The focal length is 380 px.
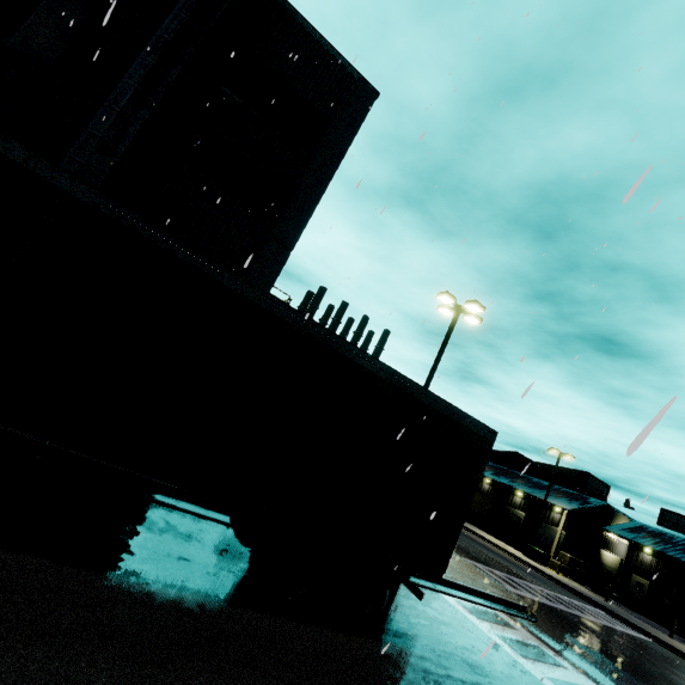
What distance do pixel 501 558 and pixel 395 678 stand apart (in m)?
24.4

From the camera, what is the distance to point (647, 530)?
38.0 meters

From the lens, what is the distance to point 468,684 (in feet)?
19.8

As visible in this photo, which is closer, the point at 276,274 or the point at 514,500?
the point at 276,274

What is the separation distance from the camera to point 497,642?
8649 millimetres

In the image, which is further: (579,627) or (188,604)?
(579,627)

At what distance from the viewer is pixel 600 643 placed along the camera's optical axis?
13.7 m

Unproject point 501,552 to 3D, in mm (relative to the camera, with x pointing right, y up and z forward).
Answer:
(12309, -16277, 29064)

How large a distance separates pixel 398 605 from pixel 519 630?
5078mm

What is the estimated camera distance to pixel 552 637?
11374 millimetres

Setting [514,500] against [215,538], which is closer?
[215,538]

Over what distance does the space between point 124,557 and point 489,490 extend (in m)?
52.8

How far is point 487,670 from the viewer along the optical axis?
22.7 ft

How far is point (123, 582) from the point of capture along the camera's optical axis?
15.0 ft

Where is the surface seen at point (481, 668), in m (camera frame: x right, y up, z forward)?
(2.54, -5.98, 6.84)

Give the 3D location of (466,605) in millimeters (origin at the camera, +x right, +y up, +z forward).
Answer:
(3464, -7323, 10439)

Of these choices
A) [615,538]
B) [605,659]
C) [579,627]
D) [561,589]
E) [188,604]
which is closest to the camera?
[188,604]

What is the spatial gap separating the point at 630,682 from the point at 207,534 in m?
12.9

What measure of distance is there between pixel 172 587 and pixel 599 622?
22851mm

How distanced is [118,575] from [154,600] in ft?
1.87

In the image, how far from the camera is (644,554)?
1518 inches

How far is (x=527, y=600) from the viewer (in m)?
15.2

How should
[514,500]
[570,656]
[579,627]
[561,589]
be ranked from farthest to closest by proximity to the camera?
[514,500] > [561,589] > [579,627] > [570,656]
